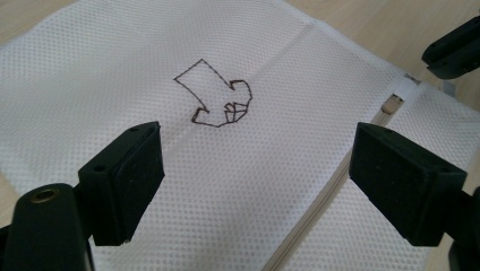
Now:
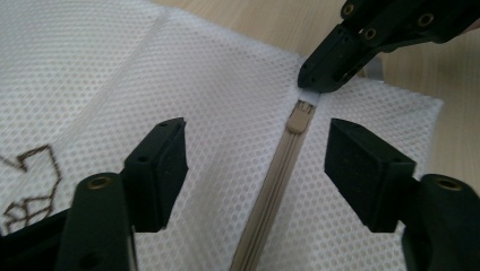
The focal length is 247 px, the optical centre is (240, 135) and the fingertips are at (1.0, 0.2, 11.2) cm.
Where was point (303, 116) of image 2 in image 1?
[394, 104]
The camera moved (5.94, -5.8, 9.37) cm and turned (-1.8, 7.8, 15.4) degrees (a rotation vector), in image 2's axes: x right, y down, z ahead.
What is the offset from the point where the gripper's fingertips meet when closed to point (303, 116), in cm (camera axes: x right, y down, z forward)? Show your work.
In image 1: (394, 104)
Lens distortion: small
Without the rotation = (394, 104) rotated by (1.8, -7.8, -15.4) degrees = (338, 65)
Disparity in y = 65 − 116 = -51 px
Pixels from centre = 65 − 135 = -70 px
Depth = (focal length × move down − pixels from centre × move ahead) ÷ disparity = (247 × (-5.8) − (-70) × 9.37) ÷ (-51) = (-1432.6 − (-655.9)) ÷ (-51) = -776.7 ÷ (-51) = 15.2 cm
Right of the camera = (x − centre x) × depth ÷ focal length = (303 − 240) × 15.2 ÷ 247 = 3.9 cm
Down from the camera = (y − centre y) × depth ÷ focal length = (116 − 135) × 15.2 ÷ 247 = -1.2 cm
From the fingertips = (right, down, depth) − fingertips = (3.9, -1.2, 15.2) − (1.0, 0.2, 11.2) = (2.9, -1.4, 4.0) cm
If I closed now, would that point be between the fingertips? no
